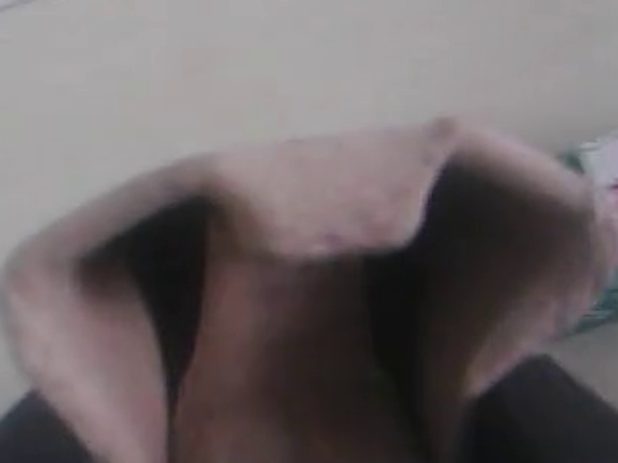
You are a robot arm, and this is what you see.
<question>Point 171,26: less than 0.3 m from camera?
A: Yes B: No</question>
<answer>B</answer>
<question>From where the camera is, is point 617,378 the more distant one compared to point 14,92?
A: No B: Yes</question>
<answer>A</answer>
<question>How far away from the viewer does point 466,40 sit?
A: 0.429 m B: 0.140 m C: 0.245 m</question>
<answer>A</answer>
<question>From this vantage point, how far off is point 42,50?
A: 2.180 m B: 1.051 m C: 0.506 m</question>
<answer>C</answer>
